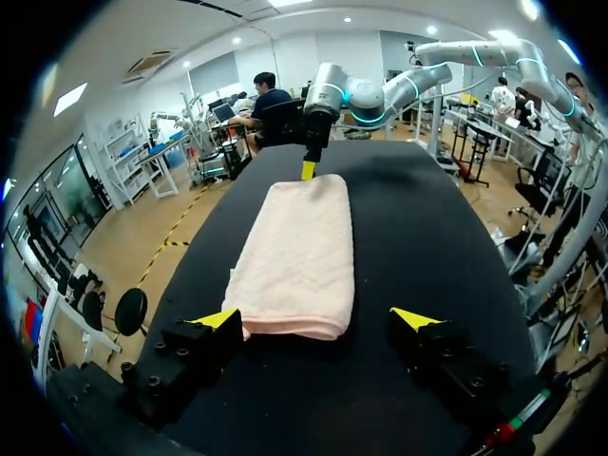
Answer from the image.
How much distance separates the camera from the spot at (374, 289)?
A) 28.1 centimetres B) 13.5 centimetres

A) 28.1 centimetres

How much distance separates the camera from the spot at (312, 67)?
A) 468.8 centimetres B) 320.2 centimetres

B) 320.2 centimetres

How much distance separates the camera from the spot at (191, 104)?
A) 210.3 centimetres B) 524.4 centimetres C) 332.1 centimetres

A) 210.3 centimetres

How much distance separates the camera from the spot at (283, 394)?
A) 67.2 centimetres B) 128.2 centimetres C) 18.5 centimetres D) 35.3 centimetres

C) 18.5 centimetres

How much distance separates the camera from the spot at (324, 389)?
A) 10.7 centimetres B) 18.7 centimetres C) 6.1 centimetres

B) 18.7 centimetres

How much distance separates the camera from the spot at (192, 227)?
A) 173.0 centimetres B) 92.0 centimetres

A) 173.0 centimetres

